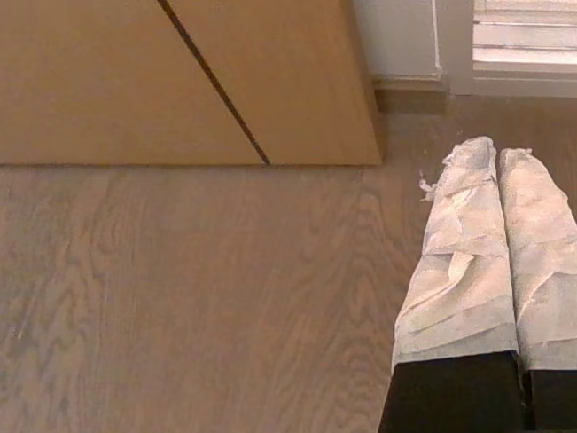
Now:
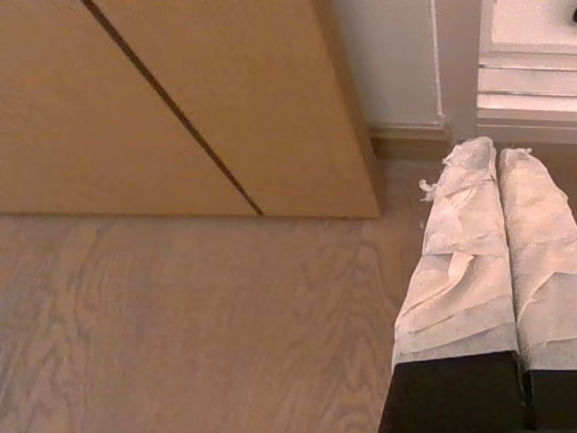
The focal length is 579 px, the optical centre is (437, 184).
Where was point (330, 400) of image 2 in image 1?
[333, 333]
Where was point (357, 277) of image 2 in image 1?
[359, 220]
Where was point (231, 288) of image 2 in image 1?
[239, 232]
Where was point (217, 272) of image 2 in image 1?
[225, 217]
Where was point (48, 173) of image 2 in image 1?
[66, 115]
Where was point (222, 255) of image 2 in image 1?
[230, 202]
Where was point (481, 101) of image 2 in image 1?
[477, 54]
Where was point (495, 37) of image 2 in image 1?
out of view
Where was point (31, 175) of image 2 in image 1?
[50, 118]
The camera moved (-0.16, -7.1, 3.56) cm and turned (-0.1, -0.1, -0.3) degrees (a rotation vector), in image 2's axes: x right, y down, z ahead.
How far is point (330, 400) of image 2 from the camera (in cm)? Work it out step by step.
In image 1: (333, 333)
Lens distortion: small
With the camera's turn undone = (333, 333) rotated by (0.1, 0.1, 0.3) degrees = (333, 331)
Shift in y = 331 - 400 = -69 px
Pixels from centre = 331 - 184 = 147 px
Depth = (focal length * move down - pixels from centre * move ahead) / shift = (579 * (-7.1) - 147 * 3.56) / (-69) = (-4110.9 - 523.32) / (-69) = -4634.22 / (-69) = 67.2 cm
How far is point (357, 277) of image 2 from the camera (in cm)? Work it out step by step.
In image 1: (359, 220)
Lens distortion: small
With the camera's turn undone = (359, 220) rotated by (0.1, 0.1, 0.3) degrees = (360, 219)
Shift in y = 219 - 277 = -58 px
Pixels from centre = 219 - 184 = 35 px
Depth = (focal length * move down - pixels from centre * move ahead) / shift = (579 * (-7.1) - 35 * 3.56) / (-58) = (-4110.9 - 124.6) / (-58) = -4235.5 / (-58) = 73.0 cm
